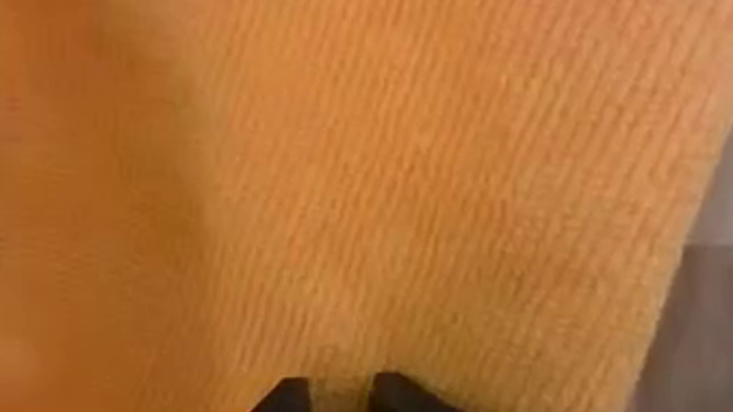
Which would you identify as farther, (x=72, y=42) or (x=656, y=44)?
(x=72, y=42)

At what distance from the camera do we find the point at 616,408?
97mm

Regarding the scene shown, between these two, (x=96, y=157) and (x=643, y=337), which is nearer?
(x=643, y=337)

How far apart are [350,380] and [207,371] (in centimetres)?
2.6

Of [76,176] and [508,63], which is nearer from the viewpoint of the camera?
[508,63]

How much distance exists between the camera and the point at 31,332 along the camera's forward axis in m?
0.122

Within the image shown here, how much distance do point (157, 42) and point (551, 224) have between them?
0.259 feet

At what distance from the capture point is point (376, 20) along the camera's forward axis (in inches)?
4.67

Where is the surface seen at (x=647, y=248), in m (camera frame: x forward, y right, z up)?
(0.100, 0.037, -0.006)

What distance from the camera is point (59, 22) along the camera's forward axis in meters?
0.138

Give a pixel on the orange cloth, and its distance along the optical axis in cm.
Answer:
(343, 356), 10.9 cm

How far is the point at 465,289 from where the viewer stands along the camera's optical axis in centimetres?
10.5

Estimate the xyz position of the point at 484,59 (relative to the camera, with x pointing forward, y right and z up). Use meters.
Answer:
(0.111, 0.017, 0.021)

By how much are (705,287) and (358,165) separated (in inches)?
2.04

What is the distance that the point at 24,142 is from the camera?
0.132 m

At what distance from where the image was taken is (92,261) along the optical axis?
124 millimetres

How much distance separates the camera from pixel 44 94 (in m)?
0.135

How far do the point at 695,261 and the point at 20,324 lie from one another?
4.37 inches
